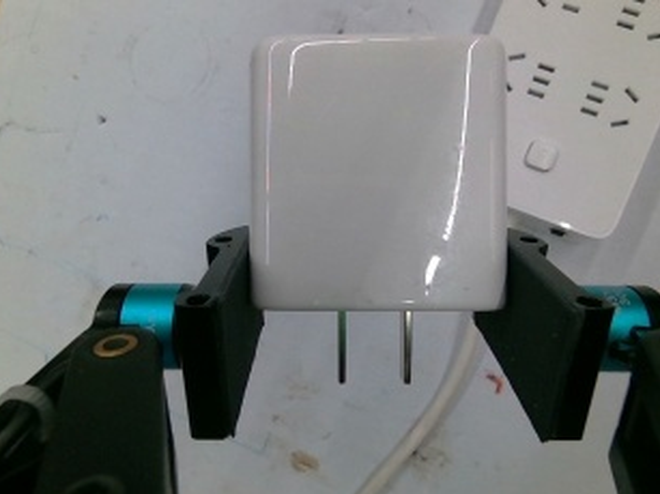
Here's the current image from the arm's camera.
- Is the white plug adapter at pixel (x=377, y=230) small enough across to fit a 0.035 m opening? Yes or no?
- No
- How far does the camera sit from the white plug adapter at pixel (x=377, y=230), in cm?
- 9.4 cm
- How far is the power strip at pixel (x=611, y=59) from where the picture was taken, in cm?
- 21.1 cm
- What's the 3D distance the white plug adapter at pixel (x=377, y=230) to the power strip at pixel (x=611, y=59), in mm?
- 188 mm
